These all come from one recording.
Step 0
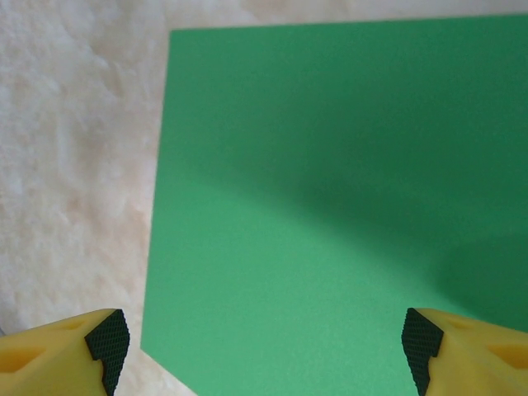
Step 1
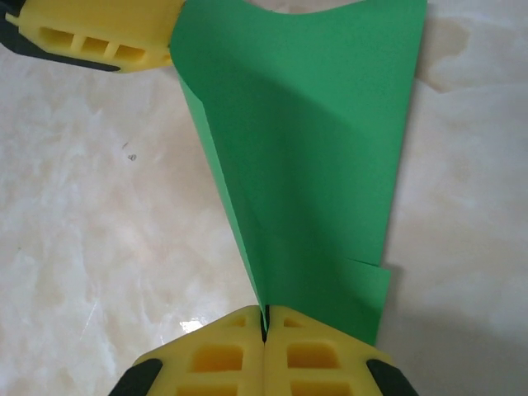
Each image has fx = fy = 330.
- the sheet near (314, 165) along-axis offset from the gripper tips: 0.04 meters.
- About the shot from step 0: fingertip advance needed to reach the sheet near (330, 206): 0.04 meters.
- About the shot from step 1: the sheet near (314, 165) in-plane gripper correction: Right: 0.02 meters, then up: 0.03 meters.
